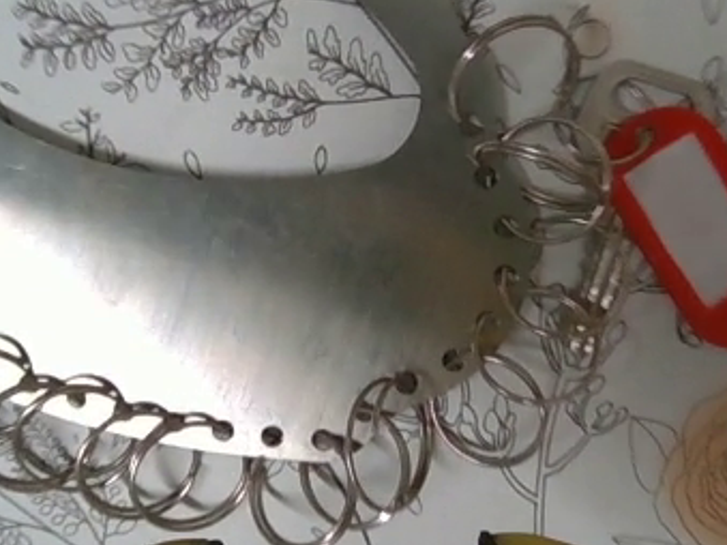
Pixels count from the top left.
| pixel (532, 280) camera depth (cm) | 15.7 |
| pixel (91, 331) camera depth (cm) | 16.1 |
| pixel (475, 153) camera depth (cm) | 15.2 |
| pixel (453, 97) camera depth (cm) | 15.1 |
